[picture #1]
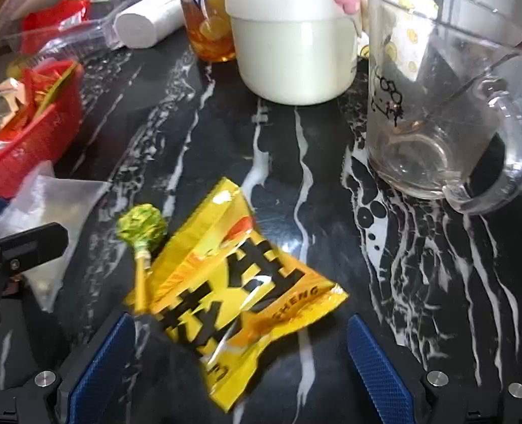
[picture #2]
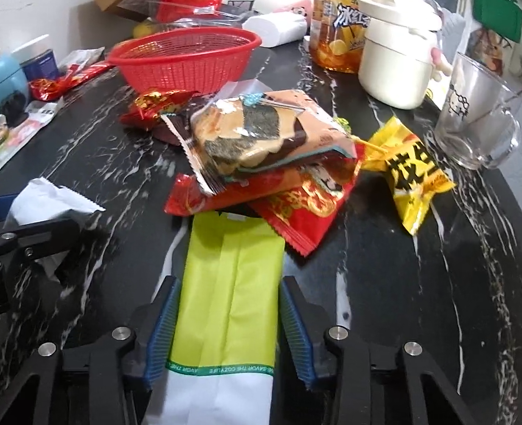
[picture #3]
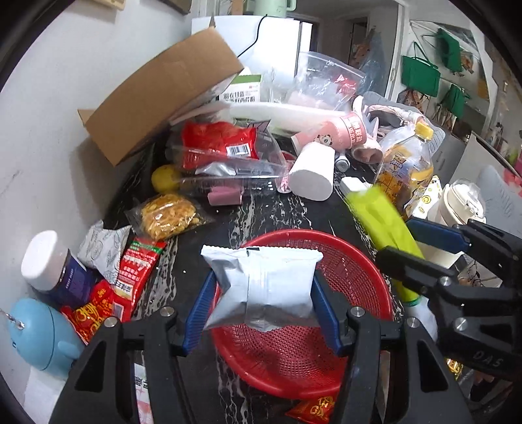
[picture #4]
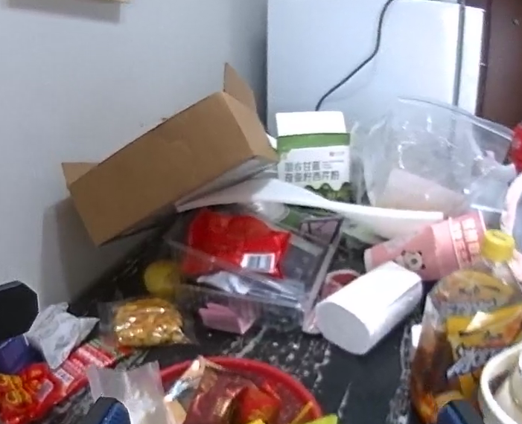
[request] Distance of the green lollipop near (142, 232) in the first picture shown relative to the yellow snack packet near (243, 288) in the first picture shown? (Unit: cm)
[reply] 6.7 cm
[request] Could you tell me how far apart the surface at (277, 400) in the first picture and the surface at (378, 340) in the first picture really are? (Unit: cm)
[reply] 5.7 cm
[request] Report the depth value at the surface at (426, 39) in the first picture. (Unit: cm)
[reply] 9.6 cm
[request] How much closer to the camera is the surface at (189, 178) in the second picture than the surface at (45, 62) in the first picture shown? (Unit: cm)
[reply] 18.0 cm
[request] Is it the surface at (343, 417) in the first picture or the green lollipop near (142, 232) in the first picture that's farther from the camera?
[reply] the green lollipop near (142, 232) in the first picture
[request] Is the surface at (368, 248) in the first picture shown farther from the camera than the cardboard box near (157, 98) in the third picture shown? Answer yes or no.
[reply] no
